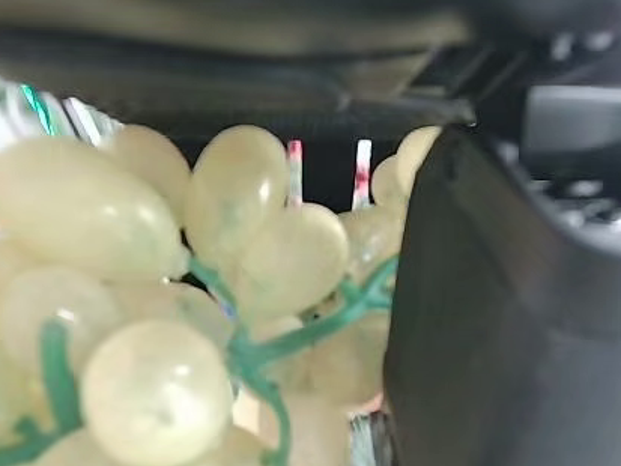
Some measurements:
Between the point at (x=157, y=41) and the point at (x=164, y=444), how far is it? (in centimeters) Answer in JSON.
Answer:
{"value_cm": 5.0}
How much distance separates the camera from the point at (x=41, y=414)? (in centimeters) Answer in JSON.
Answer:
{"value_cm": 6.7}
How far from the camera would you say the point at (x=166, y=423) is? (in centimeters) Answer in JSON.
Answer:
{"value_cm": 5.8}
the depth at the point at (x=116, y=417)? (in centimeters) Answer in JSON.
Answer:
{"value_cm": 5.7}
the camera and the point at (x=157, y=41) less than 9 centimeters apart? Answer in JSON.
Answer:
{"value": true}
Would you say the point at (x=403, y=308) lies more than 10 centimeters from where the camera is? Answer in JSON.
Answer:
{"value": false}
